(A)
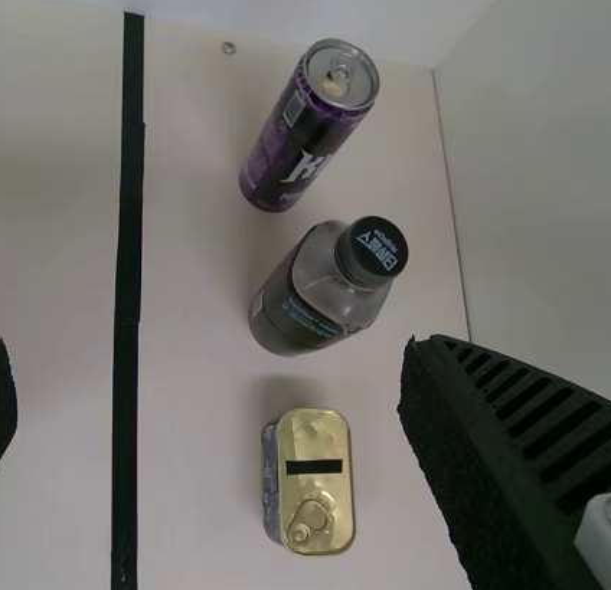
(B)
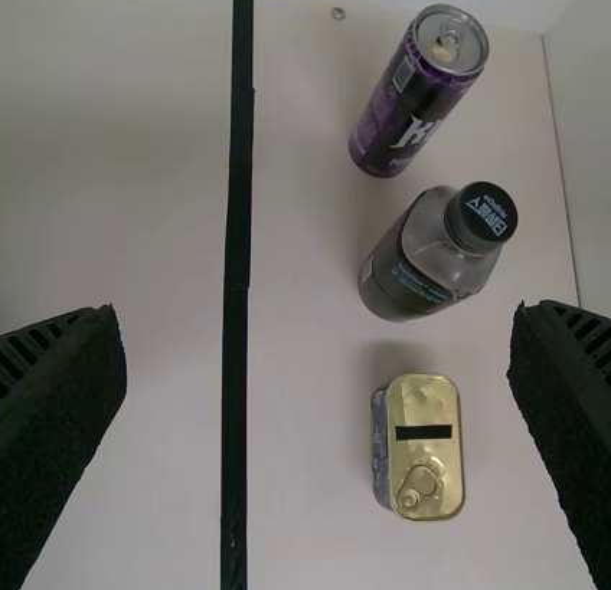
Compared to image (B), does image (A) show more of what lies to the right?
yes
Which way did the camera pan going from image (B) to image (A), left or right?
right
